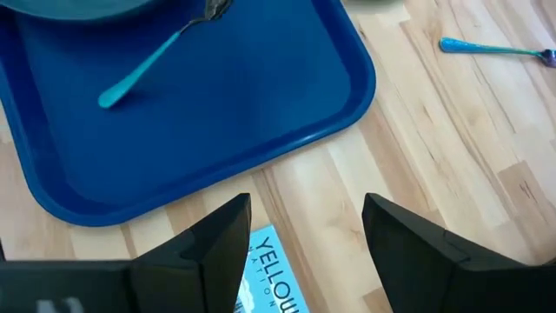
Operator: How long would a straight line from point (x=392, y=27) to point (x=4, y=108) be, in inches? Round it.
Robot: 17in
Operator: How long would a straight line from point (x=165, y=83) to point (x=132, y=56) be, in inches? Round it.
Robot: 2in
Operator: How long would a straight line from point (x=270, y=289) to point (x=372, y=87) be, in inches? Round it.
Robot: 9in
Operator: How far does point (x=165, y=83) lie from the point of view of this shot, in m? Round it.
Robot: 0.30m
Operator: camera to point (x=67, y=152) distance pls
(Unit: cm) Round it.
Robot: 28cm
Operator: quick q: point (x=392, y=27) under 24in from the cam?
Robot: Yes
